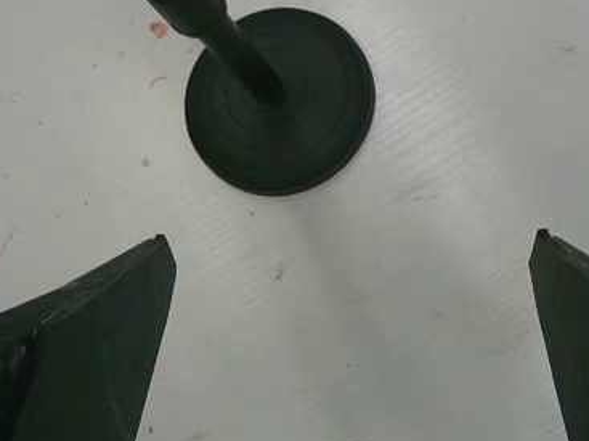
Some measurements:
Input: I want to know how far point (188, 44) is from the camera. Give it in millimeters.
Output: 389 millimeters
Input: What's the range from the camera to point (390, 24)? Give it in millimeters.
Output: 353 millimeters
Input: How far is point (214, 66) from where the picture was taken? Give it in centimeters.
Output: 36.6 centimeters
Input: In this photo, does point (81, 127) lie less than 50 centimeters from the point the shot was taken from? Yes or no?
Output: yes
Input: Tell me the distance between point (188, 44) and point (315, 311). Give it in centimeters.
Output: 18.1 centimeters
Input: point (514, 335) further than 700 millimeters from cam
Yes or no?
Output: no
